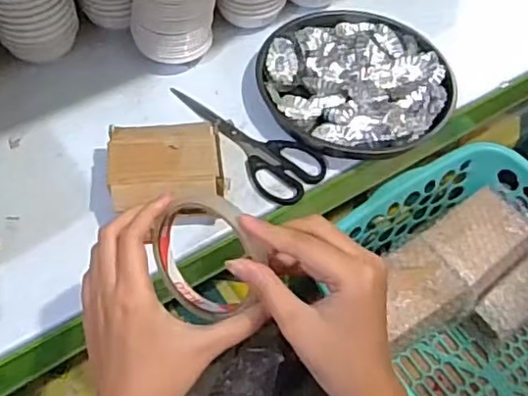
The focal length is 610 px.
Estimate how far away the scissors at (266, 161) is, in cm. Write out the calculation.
Edge pixels: (170, 90), (325, 178)
Real size across the view ≈ 18.7 cm
Apparent size = √((325 - 170)² + (178 - 90)²) = 178 px
Depth = focal length × real size / apparent size = 610 × 18.7 / 178 = 64.1 cm
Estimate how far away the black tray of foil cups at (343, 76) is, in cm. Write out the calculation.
Edge pixels: (256, 84), (455, 84)
Real size across the view ≈ 22.2 cm
Apparent size = 455 - 256 = 199 px
Depth = focal length × real size / apparent size = 610 × 22.2 / 199 = 68.1 cm
